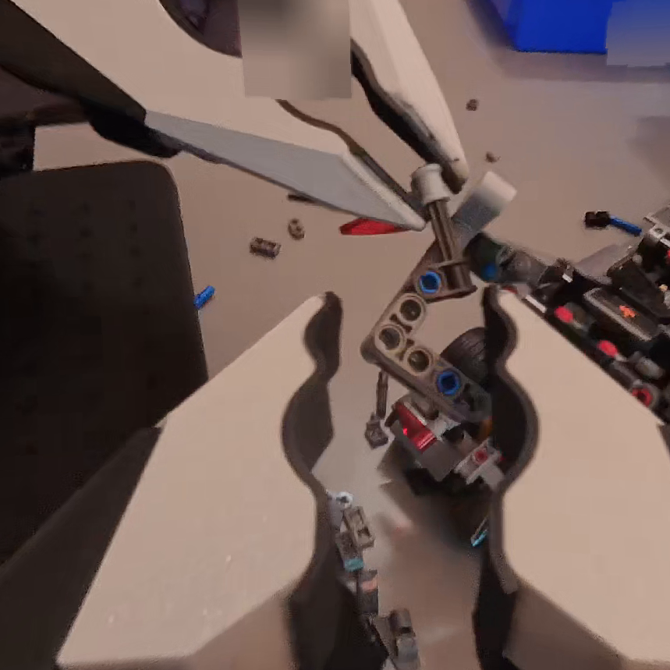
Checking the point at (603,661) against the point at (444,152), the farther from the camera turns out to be the point at (444,152).
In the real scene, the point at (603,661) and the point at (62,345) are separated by 11.2 inches, point to point.
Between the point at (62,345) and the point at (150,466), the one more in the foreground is the point at (150,466).
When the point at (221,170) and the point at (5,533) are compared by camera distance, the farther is the point at (221,170).
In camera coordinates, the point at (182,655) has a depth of 2.5 inches.
